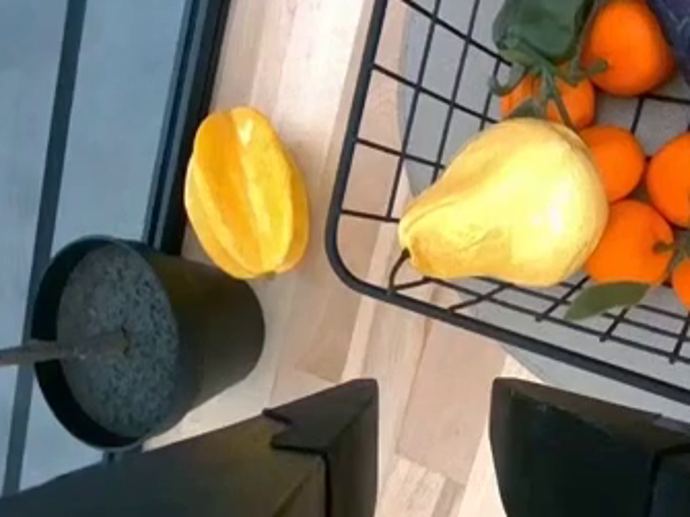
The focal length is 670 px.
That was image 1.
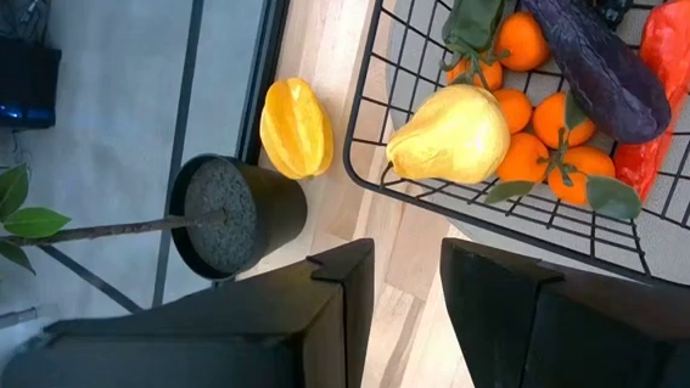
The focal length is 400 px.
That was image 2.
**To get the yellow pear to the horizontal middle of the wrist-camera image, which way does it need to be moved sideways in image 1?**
left

